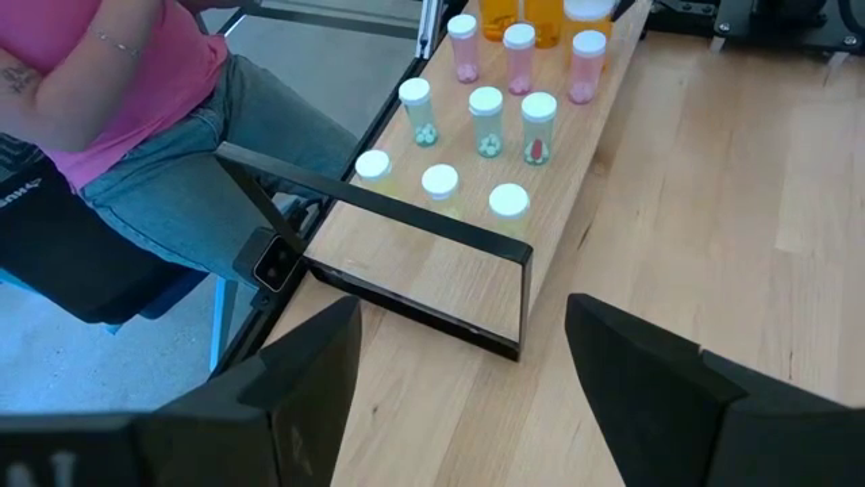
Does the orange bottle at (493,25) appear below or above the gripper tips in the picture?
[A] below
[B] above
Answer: B
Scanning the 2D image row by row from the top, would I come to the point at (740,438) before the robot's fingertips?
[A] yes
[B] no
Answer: B
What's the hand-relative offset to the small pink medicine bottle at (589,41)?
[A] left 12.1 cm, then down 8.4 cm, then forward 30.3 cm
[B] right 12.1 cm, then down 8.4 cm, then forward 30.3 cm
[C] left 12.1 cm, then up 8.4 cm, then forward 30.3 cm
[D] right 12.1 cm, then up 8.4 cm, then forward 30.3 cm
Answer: D
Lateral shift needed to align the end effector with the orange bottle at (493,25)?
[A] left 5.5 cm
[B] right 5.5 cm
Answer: B
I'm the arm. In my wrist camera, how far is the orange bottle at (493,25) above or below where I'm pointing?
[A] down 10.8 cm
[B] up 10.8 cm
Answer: B
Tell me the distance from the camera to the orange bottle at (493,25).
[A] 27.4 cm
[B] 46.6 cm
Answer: B
